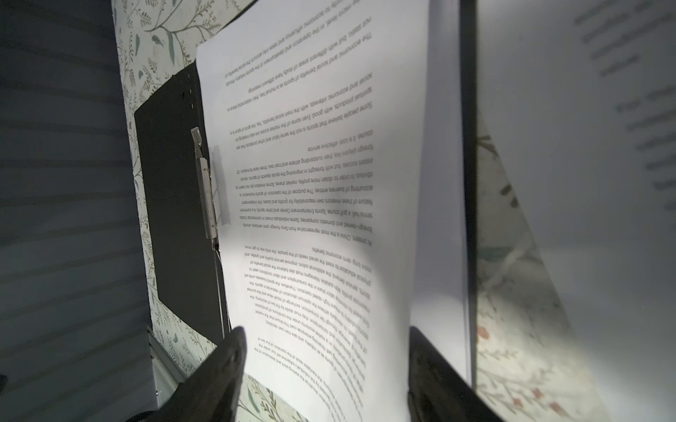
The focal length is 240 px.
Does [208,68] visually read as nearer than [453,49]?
No

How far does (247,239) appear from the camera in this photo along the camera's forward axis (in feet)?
0.70

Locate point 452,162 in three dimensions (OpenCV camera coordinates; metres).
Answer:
(0.056, -0.018, 0.105)

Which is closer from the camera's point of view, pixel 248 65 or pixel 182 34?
pixel 248 65

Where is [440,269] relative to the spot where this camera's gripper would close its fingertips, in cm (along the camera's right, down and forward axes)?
(5.6, -2.1, 2.0)

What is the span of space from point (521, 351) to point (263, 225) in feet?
0.56

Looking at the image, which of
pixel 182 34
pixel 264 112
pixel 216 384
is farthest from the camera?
pixel 182 34

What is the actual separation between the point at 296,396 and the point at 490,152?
8.64 inches

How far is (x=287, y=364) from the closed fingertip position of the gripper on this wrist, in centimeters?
13.6

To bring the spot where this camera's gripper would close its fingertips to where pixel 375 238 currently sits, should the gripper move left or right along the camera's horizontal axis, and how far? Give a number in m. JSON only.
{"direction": "right", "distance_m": 0.029}

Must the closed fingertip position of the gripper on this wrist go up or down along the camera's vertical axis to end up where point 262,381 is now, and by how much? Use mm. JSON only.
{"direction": "down", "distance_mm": 111}

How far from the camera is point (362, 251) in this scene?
0.14m

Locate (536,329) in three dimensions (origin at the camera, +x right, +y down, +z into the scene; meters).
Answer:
(0.086, 0.048, 0.097)

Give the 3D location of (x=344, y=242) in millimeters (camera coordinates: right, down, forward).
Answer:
(11, 21, 148)

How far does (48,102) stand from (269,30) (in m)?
0.49

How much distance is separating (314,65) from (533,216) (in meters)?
0.13

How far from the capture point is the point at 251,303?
0.22 metres

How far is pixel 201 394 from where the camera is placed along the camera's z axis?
6.1 centimetres

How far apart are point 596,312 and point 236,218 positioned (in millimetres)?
225

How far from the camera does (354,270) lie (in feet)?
0.48

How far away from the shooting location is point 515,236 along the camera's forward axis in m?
0.10

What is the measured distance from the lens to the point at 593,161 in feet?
0.27

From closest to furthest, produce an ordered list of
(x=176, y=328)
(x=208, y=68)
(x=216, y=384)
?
1. (x=216, y=384)
2. (x=208, y=68)
3. (x=176, y=328)

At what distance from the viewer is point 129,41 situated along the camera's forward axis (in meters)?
0.37

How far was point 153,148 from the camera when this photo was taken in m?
0.35

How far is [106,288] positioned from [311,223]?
21.25 inches

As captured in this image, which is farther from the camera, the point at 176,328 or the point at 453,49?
the point at 176,328
